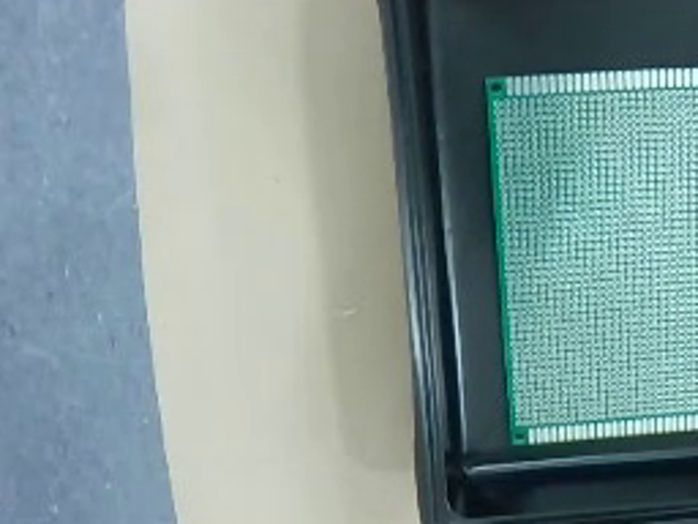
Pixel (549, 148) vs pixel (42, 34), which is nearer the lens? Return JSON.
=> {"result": "pixel (549, 148)"}
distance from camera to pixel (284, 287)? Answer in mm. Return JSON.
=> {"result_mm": 311}
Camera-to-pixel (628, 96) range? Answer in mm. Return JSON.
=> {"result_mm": 279}
